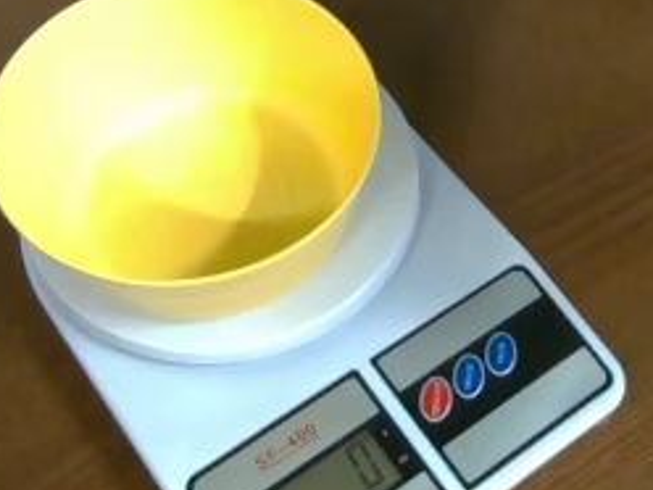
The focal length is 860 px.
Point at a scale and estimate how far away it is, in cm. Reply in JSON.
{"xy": [340, 414], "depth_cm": 28.7}
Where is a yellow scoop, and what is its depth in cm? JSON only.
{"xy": [182, 106], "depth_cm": 31.0}
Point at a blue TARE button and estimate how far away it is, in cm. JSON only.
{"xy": [498, 349], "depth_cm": 30.3}
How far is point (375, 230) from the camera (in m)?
0.301
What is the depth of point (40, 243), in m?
0.240
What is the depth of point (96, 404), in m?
0.307
